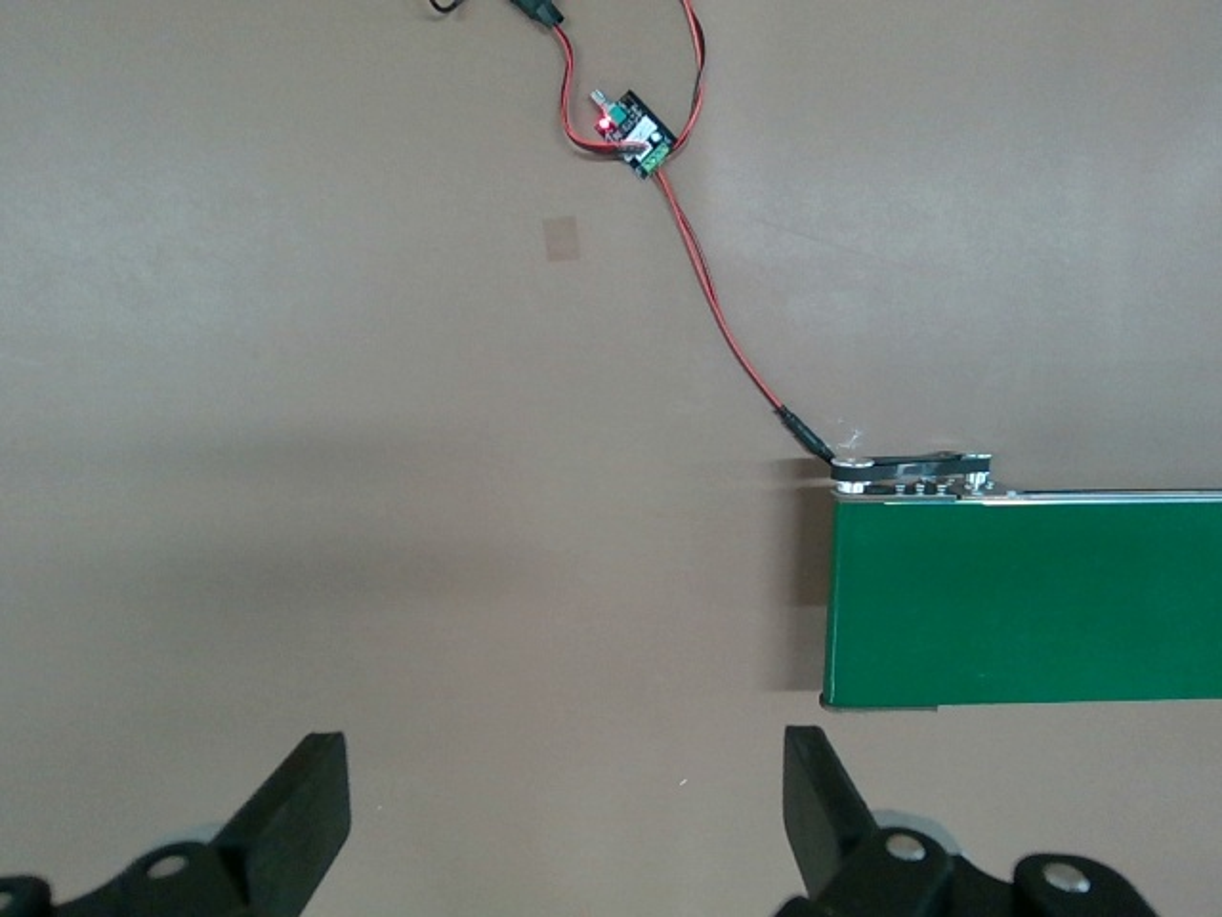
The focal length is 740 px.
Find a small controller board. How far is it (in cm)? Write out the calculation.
Position in the image: (625, 123)
Edge pixels: (594, 92), (663, 161)
Size in pixels = √((663 - 594)² + (161 - 92)²) = 98 px
True size ≈ 6.6 cm
Depth = focal length · true size / size in pixels = 740 · 6.6 / 98 = 49.8 cm
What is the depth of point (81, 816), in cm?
59.5
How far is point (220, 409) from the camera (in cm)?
54.0
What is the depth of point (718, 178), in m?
0.519
